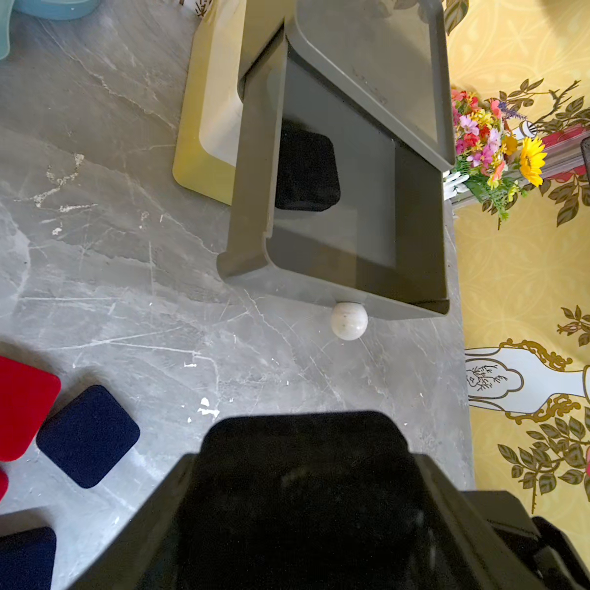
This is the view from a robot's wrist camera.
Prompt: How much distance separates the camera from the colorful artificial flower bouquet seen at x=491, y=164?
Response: 20.5 inches.

